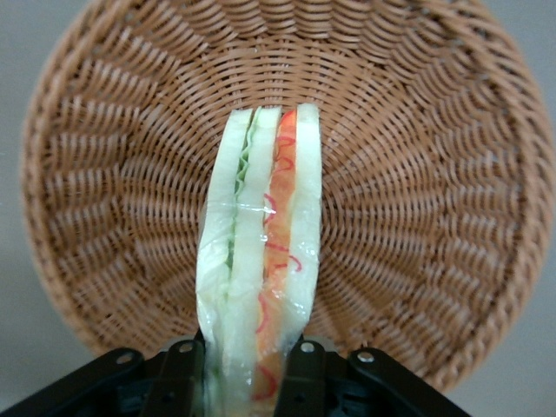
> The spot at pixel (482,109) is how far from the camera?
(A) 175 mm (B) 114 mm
(A)
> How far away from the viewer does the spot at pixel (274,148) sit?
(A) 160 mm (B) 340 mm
(A)
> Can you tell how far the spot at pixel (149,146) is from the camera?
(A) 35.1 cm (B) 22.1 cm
(B)
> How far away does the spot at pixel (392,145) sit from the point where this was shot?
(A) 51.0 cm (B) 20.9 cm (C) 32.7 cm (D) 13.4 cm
(B)
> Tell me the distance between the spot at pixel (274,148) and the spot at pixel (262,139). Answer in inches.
0.3 in
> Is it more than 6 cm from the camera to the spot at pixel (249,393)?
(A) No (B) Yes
(B)
